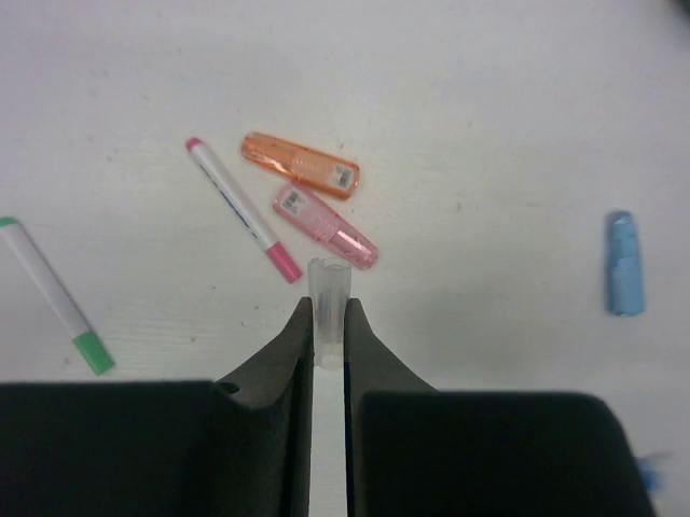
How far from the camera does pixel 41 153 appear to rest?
11.11 inches

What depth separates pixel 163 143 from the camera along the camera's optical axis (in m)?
0.293

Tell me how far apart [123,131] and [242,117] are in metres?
0.082

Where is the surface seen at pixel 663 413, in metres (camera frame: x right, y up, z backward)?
(0.267, -0.130, -0.355)

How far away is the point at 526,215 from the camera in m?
0.332

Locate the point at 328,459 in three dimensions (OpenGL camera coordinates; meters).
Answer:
(-0.018, -0.150, -0.316)

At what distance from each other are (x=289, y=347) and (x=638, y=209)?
0.357 m

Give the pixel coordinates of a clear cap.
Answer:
[329,282]

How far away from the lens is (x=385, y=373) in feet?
0.284

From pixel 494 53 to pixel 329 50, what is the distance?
0.421 ft

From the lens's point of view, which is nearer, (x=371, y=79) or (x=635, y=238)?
(x=371, y=79)

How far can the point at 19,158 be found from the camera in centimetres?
28.1

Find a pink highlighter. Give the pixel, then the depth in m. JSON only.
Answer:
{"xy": [323, 225], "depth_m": 0.297}

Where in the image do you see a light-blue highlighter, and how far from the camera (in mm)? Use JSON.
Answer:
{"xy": [624, 264], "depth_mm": 333}

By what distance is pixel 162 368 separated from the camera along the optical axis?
0.978 ft

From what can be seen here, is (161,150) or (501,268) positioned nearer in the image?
(161,150)

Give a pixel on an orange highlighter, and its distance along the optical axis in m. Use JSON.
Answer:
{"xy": [299, 165], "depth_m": 0.294}

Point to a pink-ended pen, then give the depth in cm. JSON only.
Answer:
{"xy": [244, 211], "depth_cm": 29.4}

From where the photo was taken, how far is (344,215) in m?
0.312

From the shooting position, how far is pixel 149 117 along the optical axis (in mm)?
291

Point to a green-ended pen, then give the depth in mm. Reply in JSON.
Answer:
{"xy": [53, 296], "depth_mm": 282}

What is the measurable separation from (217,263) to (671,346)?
37.9cm

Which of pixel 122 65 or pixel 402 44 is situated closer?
pixel 122 65
